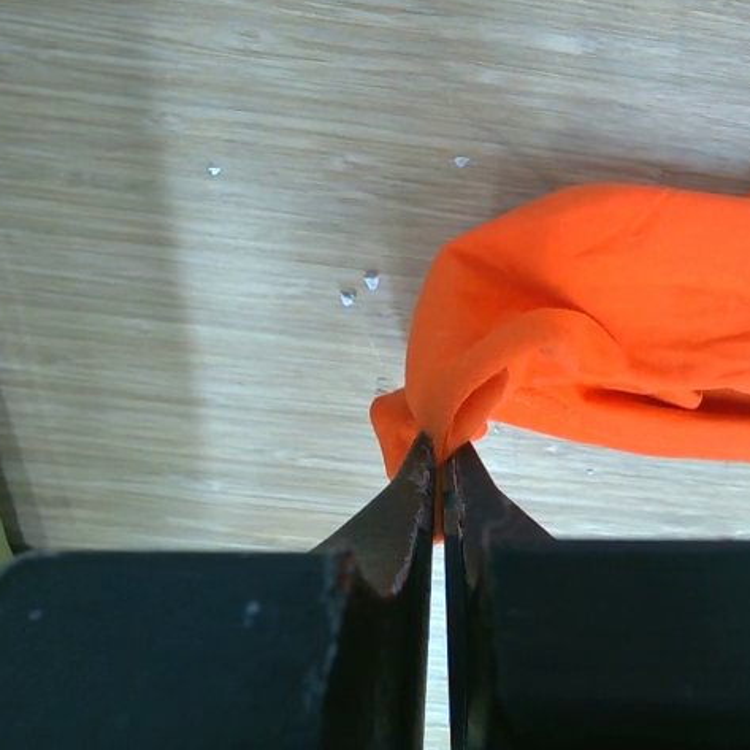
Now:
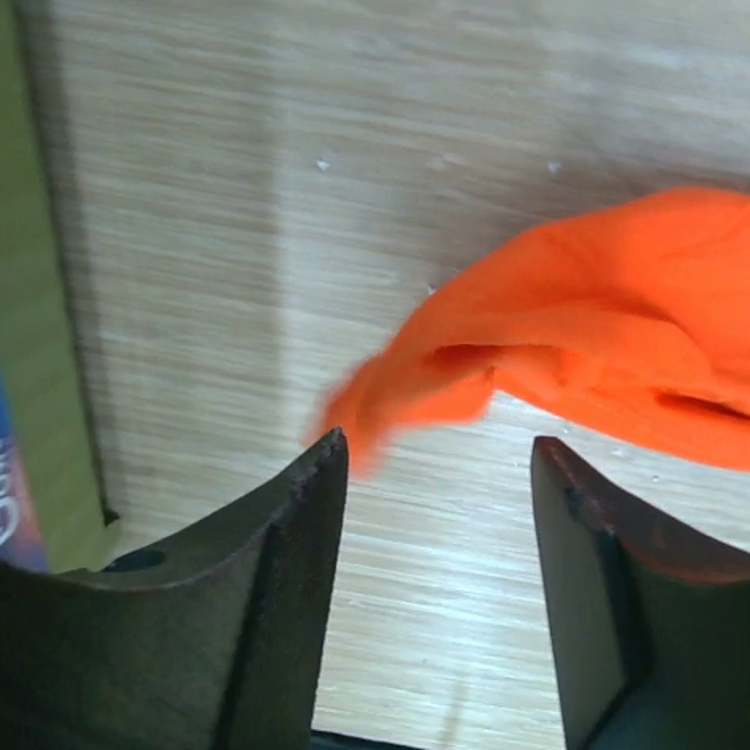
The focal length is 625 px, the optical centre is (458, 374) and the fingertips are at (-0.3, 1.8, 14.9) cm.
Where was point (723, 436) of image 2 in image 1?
[652, 427]
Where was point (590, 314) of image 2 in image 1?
[510, 318]
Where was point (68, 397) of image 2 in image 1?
out of view
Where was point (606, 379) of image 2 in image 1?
[531, 379]
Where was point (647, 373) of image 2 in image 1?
[570, 370]
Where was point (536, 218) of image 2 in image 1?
[448, 216]
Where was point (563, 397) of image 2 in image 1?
[492, 399]
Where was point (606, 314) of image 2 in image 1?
[525, 316]
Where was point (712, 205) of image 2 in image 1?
[621, 199]
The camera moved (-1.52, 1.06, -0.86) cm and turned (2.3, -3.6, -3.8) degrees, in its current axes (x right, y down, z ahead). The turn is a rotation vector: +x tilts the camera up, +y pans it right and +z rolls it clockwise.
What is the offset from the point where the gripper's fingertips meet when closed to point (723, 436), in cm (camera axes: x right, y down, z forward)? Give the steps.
Match in image 1: (652, 427)
Lens distortion: small
With the camera's turn undone = (652, 427) rotated by (-2.3, 3.6, 3.8) degrees = (692, 468)
Disparity in y = 468 - 436 = 32 px
Pixels from centre = 468 - 374 = 94 px
Depth = (focal length * move down - pixels from centre * move ahead) / disparity = (625 * 1.06 - 94 * (-0.86)) / 32 = (662.5 - (-80.84)) / 32 = 743.34 / 32 = 23.2 cm
Right of the camera = (x - centre x) * depth / focal length = (723 - 458) * 23.2 / 625 = 9.8 cm
Down from the camera = (y - centre y) * depth / focal length = (436 - 374) * 23.2 / 625 = 2.3 cm
Offset = (right, down, depth) - fingertips = (9.8, 2.3, 23.2) - (-0.3, 1.8, 14.9) = (10.1, 0.5, 8.3) cm
Would the fingertips close on that exact spot? no
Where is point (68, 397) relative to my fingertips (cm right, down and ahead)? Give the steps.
Match in image 1: out of view, so can't triangulate
Depth ≈ 23.0 cm
Right of the camera ≈ -14.5 cm
Down from the camera ≈ 0.8 cm
Offset = (right, down, depth) - fingertips = (-14.5, 0.8, 23.0) - (-0.3, 1.8, 14.9) = (-14.2, -1.0, 8.1) cm
Would the fingertips close on that exact spot? no
